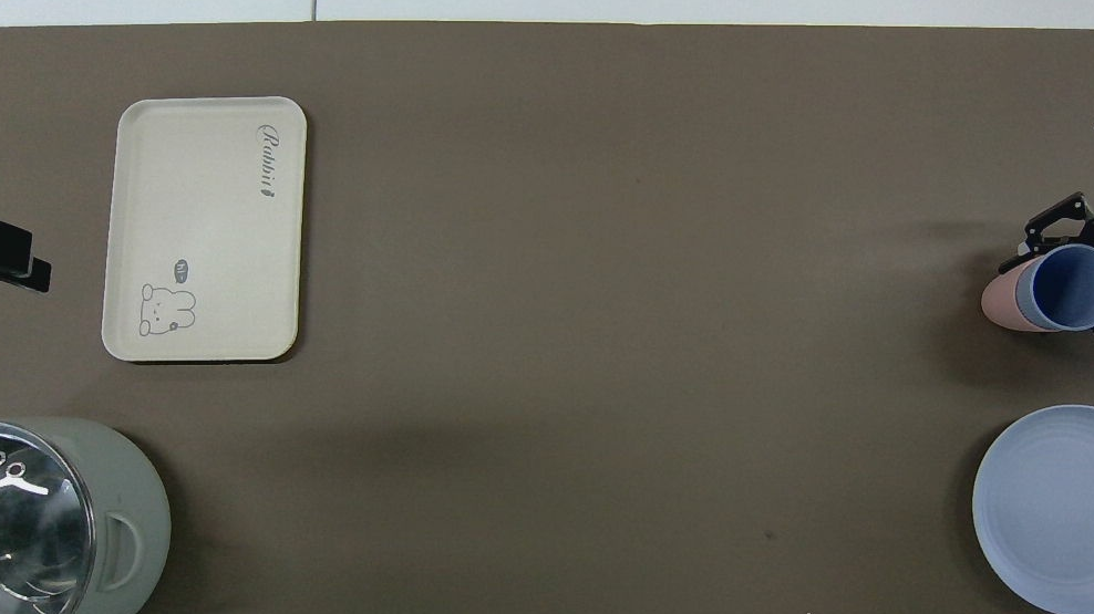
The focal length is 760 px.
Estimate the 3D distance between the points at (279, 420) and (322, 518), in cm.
11.8
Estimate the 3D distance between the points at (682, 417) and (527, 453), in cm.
17.7
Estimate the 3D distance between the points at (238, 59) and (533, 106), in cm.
35.0
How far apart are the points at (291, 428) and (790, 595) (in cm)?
57.9
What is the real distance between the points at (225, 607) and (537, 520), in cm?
34.5
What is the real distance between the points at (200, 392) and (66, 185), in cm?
29.9
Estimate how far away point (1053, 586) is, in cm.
81.5
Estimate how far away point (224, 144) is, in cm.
88.3
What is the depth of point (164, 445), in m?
0.844
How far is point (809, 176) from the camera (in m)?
0.881
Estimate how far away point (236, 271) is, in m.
0.859
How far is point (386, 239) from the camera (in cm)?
87.8
